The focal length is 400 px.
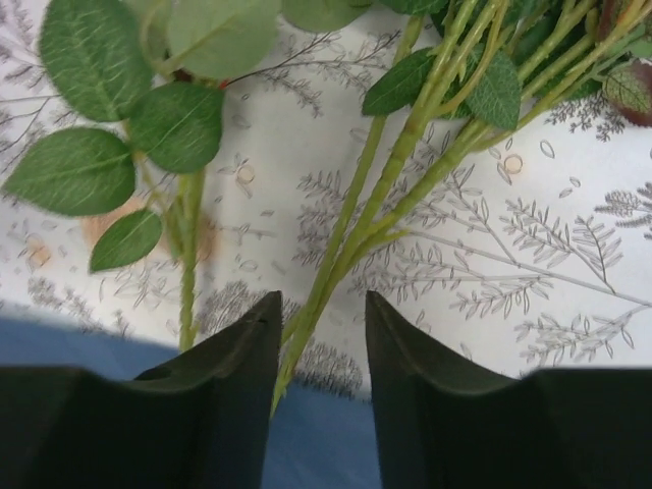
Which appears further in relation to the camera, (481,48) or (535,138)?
(535,138)

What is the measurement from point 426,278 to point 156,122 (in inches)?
5.05

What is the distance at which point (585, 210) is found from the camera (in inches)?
6.50

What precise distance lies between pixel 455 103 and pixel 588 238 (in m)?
0.083

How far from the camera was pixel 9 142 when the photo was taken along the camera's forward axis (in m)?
0.205

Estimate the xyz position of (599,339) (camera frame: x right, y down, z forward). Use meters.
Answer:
(0.121, 0.040, 0.175)

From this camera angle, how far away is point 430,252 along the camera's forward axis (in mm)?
180

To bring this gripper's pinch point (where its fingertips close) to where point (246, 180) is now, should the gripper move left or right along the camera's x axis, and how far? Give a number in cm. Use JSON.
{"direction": "left", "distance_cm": 3.6}

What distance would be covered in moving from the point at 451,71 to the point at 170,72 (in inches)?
3.79

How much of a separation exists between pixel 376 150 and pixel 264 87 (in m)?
0.057

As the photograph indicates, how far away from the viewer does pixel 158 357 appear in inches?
8.43

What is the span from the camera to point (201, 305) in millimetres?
205

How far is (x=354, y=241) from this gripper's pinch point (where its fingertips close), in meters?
0.035

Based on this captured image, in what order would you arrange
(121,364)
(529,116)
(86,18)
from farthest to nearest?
(121,364) > (529,116) > (86,18)

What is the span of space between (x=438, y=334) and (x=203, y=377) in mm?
139

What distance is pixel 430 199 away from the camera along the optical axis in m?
0.175

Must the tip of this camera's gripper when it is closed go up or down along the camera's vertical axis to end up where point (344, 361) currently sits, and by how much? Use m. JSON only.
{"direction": "down", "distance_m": 0.036}

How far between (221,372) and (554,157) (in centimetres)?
15.6

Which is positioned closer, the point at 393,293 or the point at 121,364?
the point at 393,293

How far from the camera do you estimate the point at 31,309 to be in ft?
0.734

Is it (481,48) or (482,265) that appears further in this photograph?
(482,265)

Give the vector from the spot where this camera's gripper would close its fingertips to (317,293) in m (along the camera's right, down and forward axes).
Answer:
(-0.003, 0.001, 0.030)

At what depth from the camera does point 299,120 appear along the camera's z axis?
17.8cm

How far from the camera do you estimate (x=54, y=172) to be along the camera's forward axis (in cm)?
13.6

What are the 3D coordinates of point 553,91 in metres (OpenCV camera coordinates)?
(0.082, -0.057, 0.143)

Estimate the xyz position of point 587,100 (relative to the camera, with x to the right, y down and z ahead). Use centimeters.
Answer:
(10.3, -5.9, 15.7)

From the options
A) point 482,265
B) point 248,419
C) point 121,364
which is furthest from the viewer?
point 121,364
